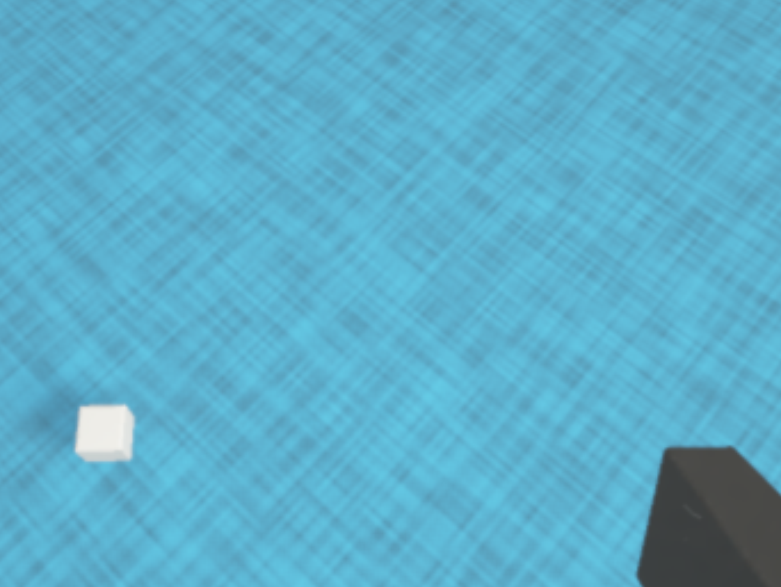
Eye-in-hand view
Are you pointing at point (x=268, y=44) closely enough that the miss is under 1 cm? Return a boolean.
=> false
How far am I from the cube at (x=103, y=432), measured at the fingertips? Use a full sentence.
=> The Euclidean distance from the gripper fingertips to the cube at (x=103, y=432) is 23.9 cm.
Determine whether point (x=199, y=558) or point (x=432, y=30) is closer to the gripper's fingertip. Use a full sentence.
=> For point (x=199, y=558) versus point (x=432, y=30), the item nearer the tool tip is point (x=199, y=558).
